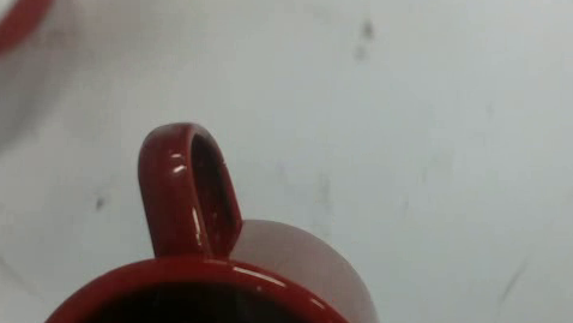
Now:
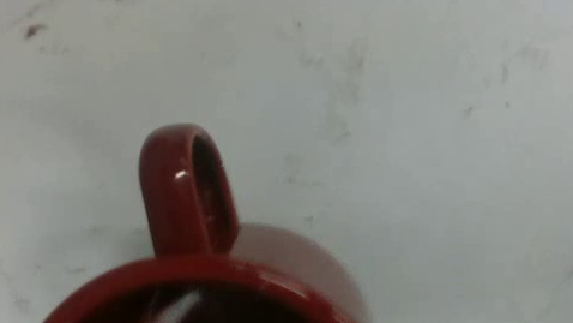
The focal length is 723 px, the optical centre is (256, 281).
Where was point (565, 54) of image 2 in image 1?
[470, 153]
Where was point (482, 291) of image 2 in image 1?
out of view
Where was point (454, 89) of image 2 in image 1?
[401, 189]
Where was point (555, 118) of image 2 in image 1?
[473, 196]
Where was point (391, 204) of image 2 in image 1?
[374, 274]
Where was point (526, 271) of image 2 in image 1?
[478, 304]
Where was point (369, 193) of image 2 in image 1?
[357, 269]
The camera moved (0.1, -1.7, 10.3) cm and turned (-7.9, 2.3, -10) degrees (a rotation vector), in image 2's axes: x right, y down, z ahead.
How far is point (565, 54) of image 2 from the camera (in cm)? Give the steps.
In image 1: (470, 153)
Lens distortion: small
Without the rotation = (470, 153) rotated by (7.9, -2.3, 10) degrees = (473, 88)
Shift in x = 473 - 565 = -92 px
Pixels from centre = 473 - 256 = 217 px
Depth = (focal length · move right - pixels from centre · move ahead) / shift = (723 · 0.1 - 217 · 10.3) / (-92) = (72.3 - 2235.1) / (-92) = -2162.8 / (-92) = 23.5 cm
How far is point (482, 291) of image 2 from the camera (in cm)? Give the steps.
In image 1: out of view, so can't triangulate
Depth ≈ 25.3 cm
